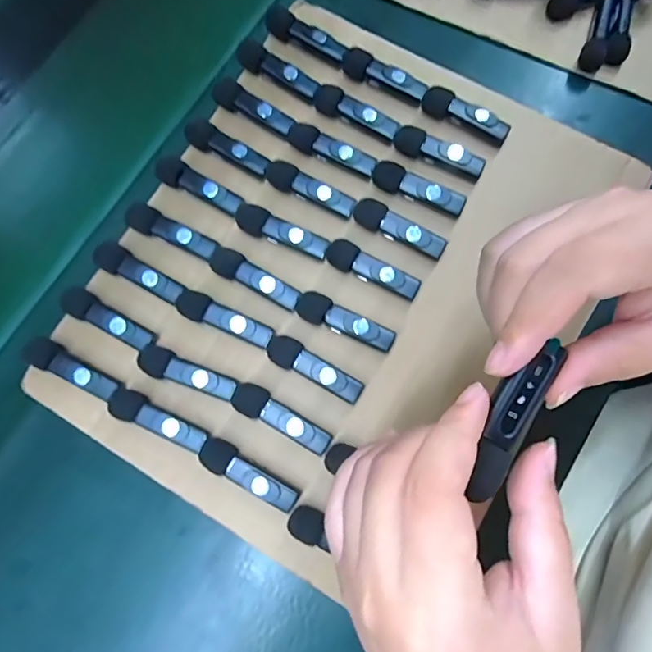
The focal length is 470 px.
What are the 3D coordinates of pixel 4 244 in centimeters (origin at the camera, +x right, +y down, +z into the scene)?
(-76.7, -19.4, 114.8)

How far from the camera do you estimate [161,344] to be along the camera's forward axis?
312mm

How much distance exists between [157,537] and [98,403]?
109mm

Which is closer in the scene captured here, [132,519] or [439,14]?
[132,519]

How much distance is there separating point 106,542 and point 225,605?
9.4 centimetres

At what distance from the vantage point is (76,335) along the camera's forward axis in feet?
1.020

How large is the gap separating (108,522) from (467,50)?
0.475 meters

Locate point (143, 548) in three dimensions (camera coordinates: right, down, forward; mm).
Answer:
(-127, 156, 330)

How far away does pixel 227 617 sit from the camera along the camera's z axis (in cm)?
31.5

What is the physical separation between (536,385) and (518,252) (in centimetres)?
5.0

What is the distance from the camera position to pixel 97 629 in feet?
1.047

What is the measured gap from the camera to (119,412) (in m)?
0.293

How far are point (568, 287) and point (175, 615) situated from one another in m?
0.324

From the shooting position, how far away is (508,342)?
16.2 centimetres

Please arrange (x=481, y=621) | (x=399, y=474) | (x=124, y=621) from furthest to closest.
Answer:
(x=124, y=621)
(x=399, y=474)
(x=481, y=621)

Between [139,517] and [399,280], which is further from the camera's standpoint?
[139,517]

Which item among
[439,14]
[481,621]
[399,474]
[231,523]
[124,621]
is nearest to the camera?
[481,621]

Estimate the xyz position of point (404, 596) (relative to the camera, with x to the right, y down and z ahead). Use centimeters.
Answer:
(2.3, 7.9, 13.5)

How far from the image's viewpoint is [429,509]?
139mm

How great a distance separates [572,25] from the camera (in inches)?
15.59

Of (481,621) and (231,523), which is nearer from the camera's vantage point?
(481,621)

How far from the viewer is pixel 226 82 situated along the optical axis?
0.334 metres

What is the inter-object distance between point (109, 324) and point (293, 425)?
0.134m
